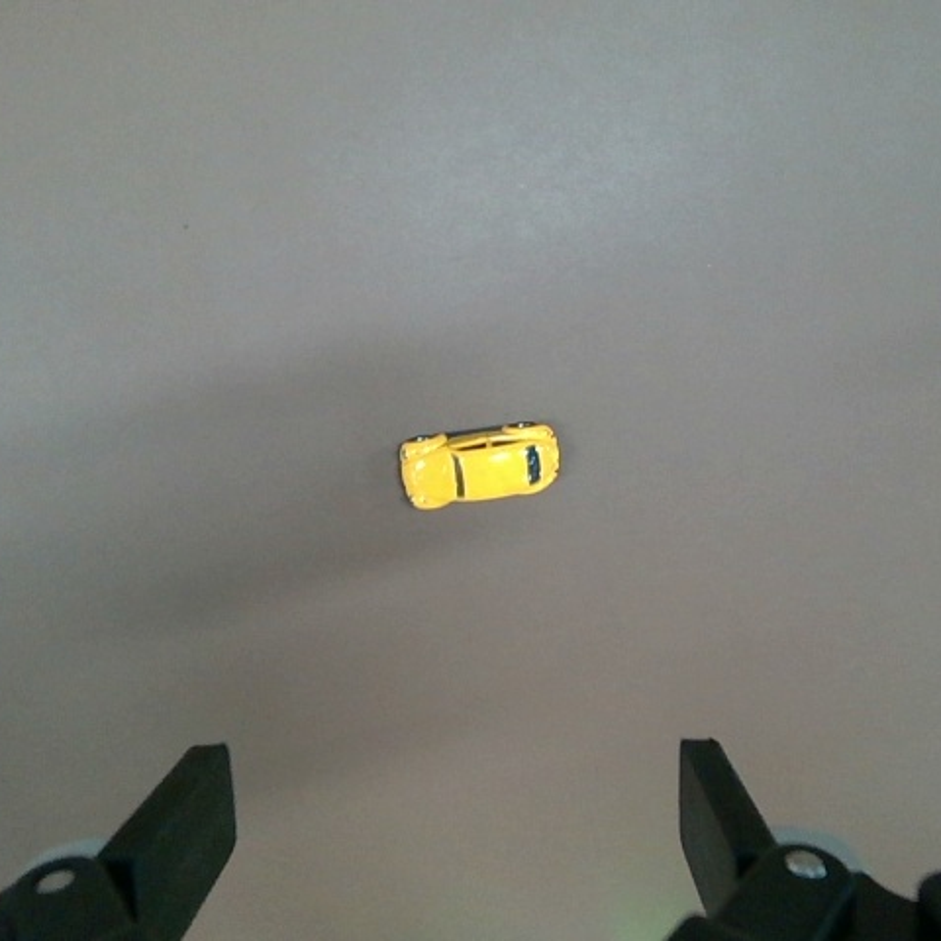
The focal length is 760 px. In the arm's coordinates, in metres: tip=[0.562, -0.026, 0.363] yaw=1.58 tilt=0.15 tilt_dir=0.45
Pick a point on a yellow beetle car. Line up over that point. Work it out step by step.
Yellow beetle car: pixel (510, 459)
Where the gripper would land: (450, 424)
Error right in the image ~ 0.039 m
Error up in the image ~ -0.019 m
Image right, in the arm's axes = (cos(yaw), sin(yaw)) = (cos(1.58), sin(1.58)) = (-0.009, 1.000)
Image up, in the arm's axes = (-sin(yaw), cos(yaw)) = (-1.000, -0.009)
Move = error right * image right + error up * image up = 0.039 * (-0.009, 1.000) + (-0.019) * (-1.000, -0.009) = (0.019, 0.039) m
Goal = tip + move = (0.562, -0.026) + (0.019, 0.039) = (0.581, 0.013) m
Length of the move = sqrt(0.019**2 + 0.039**2) = 0.043 m
Lined up already (within 0.02 m)? 0.043 >= 0.02, so no
